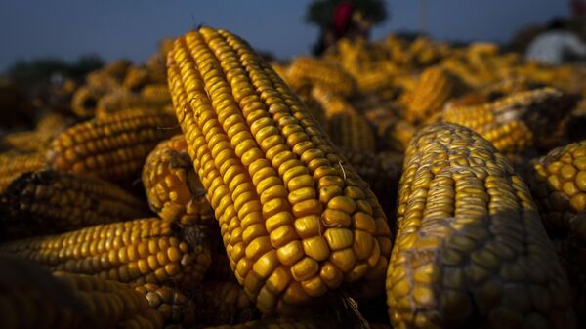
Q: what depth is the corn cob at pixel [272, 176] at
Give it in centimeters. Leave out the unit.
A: 22.4
